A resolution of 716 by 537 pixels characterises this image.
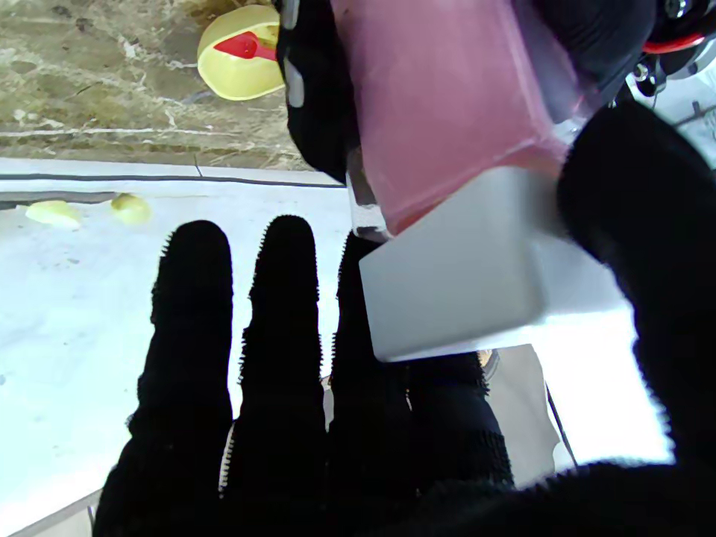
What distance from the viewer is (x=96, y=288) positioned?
424 millimetres

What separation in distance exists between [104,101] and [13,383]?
268 millimetres

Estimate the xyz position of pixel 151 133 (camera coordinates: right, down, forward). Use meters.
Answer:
(-0.239, -0.157, 0.478)

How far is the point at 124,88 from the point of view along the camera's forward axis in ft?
1.292

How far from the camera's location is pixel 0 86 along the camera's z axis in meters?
0.345

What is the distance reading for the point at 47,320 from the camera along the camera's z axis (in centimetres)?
38.5

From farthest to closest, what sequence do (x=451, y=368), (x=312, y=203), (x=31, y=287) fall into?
(x=312, y=203) > (x=31, y=287) > (x=451, y=368)

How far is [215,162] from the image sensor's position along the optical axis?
1.940 feet

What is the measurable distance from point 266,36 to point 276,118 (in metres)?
0.191

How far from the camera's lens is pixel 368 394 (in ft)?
0.338

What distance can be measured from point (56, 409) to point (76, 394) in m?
0.018

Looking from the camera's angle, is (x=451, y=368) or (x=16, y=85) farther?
(x=16, y=85)

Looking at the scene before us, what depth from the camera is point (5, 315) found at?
0.369m

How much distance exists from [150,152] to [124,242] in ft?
0.416

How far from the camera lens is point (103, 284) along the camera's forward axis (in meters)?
0.429

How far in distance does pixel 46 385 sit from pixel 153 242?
185 millimetres

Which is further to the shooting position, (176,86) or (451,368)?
(176,86)

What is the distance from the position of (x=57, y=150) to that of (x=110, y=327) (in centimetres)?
21.0

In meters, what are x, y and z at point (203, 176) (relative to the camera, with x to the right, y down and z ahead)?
(-0.217, -0.131, 0.584)

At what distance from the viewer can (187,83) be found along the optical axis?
413 millimetres

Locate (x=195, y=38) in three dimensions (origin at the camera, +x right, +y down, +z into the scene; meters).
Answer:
(-0.142, -0.201, 0.359)

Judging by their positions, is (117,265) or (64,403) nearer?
(64,403)

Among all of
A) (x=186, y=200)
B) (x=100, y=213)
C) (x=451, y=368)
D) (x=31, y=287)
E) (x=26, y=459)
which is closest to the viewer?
(x=451, y=368)
